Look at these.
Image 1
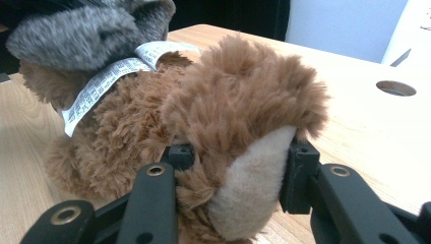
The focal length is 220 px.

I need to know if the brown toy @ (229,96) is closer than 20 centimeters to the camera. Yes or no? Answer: yes
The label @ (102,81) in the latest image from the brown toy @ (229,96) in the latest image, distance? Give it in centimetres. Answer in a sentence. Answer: The brown toy @ (229,96) in the latest image lies at a distance from the label @ (102,81) in the latest image of about 10.5 centimeters.
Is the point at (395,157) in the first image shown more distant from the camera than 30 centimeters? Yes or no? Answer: no
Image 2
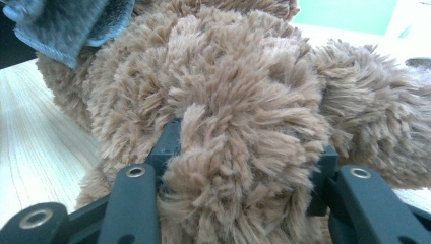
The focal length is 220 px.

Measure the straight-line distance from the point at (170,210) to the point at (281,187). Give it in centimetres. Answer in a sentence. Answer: The estimated distance from the point at (281,187) to the point at (170,210) is 3.6 centimeters.
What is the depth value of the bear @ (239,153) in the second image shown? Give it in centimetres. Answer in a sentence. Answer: The bear @ (239,153) in the second image shown sits 7.1 centimeters from the camera.
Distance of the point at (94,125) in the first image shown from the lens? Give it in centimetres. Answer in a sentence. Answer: Seen from the camera, the point at (94,125) in the first image shown lies at a depth of 14.2 centimeters.
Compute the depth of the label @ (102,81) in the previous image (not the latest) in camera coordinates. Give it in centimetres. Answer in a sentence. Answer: The depth of the label @ (102,81) in the previous image (not the latest) is 14.7 centimeters.
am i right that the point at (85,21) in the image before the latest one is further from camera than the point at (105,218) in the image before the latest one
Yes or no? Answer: yes
